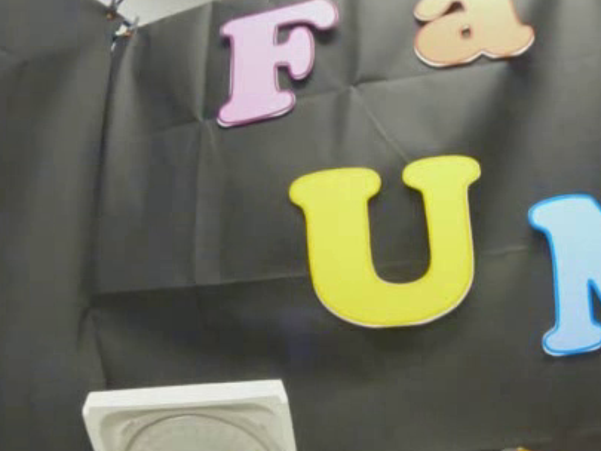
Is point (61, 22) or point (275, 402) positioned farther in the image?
point (61, 22)

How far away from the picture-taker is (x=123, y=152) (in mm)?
1163

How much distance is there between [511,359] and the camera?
746 millimetres

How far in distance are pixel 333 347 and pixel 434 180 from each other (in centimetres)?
40.4

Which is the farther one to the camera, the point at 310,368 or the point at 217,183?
the point at 217,183

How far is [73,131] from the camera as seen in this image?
3.681 feet

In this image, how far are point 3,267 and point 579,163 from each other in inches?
46.19

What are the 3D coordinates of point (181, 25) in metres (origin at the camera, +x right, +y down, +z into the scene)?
(-0.363, -0.645, 1.227)

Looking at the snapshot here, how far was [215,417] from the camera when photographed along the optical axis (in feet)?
1.704

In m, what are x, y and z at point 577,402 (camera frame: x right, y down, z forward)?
(0.485, 0.362, 0.683)

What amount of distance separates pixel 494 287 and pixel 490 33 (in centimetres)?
61.2

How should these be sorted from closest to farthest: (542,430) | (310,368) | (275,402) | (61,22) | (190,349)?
(275,402), (542,430), (310,368), (190,349), (61,22)

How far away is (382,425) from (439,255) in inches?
15.02

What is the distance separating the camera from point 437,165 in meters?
0.841

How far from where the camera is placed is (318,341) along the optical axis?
34.63 inches

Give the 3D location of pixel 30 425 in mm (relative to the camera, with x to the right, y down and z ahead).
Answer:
(-595, 451, 800)

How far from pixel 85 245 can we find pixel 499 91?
3.366 feet

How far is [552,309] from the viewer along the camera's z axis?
0.734 meters

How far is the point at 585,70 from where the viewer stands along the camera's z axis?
2.560 feet

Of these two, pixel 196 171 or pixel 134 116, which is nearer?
pixel 196 171

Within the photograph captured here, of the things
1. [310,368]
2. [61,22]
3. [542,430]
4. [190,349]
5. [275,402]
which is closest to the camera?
[275,402]

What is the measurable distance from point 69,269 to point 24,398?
36.0 cm

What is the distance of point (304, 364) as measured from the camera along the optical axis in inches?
34.71
